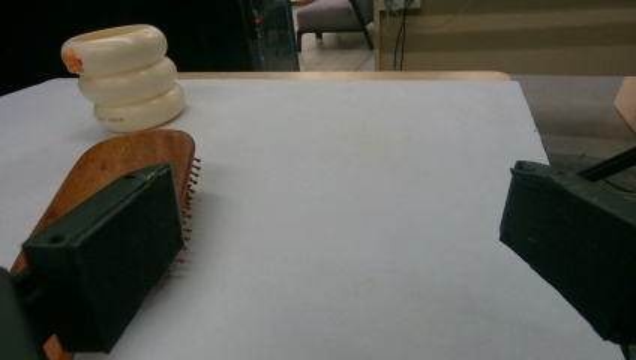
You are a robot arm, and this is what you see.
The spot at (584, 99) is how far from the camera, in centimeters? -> That's 183.1 cm.
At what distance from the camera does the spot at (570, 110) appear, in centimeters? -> Somewhere near 175.4 cm.
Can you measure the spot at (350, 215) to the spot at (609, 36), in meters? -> About 1.499 m apart.
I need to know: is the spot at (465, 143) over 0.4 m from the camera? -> no
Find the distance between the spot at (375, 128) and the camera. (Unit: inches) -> The spot at (375, 128) sits about 12.3 in away.
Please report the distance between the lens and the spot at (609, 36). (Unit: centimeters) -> 116.5 cm or so.
